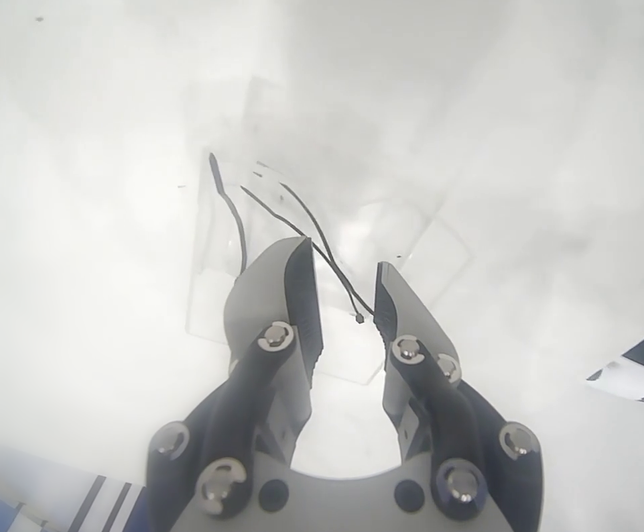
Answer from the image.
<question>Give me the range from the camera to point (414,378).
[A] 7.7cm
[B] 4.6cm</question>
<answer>A</answer>
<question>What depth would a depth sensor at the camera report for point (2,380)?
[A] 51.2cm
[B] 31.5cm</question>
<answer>B</answer>
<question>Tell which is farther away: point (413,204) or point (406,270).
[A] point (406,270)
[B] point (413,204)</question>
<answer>A</answer>
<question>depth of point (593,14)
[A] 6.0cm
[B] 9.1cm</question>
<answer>B</answer>
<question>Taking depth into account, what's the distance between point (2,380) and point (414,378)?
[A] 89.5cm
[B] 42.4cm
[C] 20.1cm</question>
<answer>B</answer>
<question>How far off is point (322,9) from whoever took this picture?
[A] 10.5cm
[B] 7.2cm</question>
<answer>A</answer>
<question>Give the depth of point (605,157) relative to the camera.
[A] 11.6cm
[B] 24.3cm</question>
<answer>A</answer>
